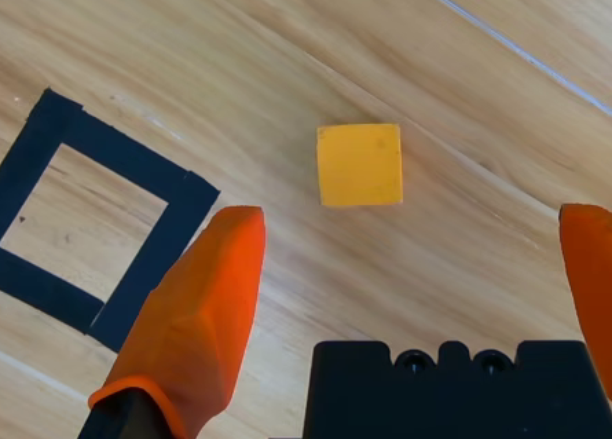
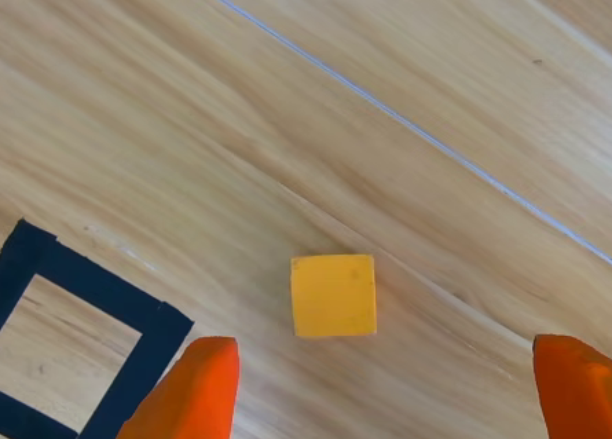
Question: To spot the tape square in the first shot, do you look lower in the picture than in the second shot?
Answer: No

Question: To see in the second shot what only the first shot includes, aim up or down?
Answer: Down

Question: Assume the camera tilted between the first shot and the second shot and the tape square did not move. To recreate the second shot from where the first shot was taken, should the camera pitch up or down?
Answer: Up

